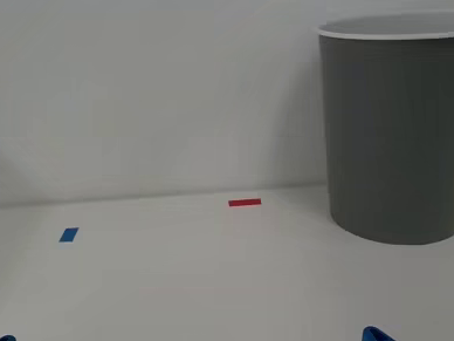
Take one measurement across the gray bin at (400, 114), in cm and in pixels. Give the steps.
Physical size ≈ 28.4 cm
Edges: (397, 15), (397, 243)
Size in the image = 243 - 15 = 228 px
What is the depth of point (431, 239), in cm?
51.8
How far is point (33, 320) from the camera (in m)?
0.462
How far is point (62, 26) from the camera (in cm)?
59.3
